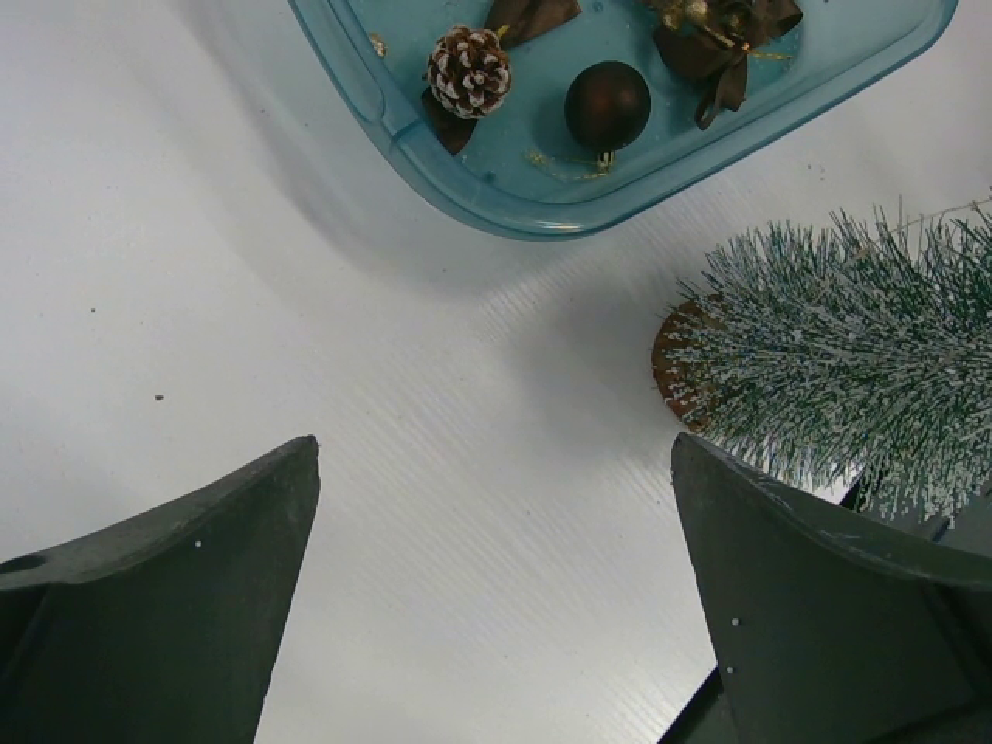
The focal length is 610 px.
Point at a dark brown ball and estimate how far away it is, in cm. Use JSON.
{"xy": [608, 101], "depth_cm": 32.1}
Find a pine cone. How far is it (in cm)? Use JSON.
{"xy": [470, 78], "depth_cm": 30.3}
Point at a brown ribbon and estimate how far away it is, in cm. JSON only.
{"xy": [701, 58], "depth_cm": 35.9}
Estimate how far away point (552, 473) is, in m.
0.344
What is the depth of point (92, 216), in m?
0.287
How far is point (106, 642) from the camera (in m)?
0.069
